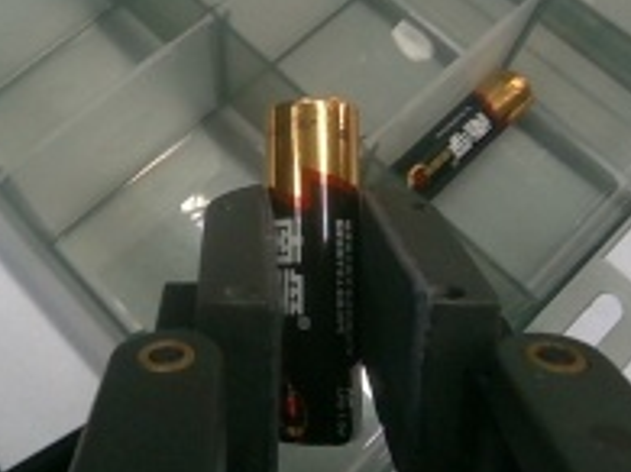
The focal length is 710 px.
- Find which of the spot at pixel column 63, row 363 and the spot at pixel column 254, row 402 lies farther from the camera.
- the spot at pixel column 63, row 363
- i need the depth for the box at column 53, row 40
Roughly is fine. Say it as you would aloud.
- twenty centimetres
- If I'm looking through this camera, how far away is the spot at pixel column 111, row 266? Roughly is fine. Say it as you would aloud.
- eighteen centimetres
